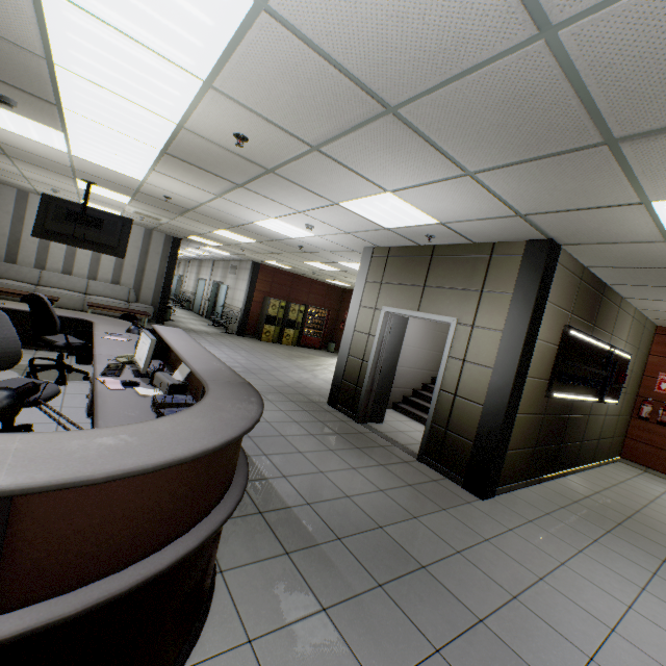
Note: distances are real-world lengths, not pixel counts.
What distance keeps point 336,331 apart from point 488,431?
13.2m

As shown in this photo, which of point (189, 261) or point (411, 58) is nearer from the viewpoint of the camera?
point (411, 58)

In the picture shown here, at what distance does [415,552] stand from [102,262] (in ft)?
41.7

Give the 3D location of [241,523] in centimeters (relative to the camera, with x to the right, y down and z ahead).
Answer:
(-74, 154, 269)

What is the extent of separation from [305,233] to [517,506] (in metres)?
5.70

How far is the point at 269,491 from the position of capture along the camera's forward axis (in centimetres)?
324

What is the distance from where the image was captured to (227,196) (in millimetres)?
5387

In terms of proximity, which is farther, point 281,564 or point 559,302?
point 559,302

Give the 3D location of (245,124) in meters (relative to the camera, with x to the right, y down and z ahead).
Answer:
(-0.79, -1.87, 2.98)

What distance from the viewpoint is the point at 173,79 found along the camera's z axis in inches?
101

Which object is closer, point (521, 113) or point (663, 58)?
point (663, 58)

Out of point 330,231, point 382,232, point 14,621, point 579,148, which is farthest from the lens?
point 330,231

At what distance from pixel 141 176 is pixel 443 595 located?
6.66 metres

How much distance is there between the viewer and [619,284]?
205 inches

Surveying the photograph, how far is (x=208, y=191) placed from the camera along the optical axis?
17.9ft

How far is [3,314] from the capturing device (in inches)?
117

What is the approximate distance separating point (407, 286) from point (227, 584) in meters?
4.71

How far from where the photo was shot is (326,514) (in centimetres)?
309

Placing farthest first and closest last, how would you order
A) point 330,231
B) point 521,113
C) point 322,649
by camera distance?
point 330,231
point 521,113
point 322,649

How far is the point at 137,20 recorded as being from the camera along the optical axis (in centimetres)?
204

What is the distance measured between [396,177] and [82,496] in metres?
3.39

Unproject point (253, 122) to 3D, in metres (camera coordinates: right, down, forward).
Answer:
(-0.70, -1.84, 2.91)

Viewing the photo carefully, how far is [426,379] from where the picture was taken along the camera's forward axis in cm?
830
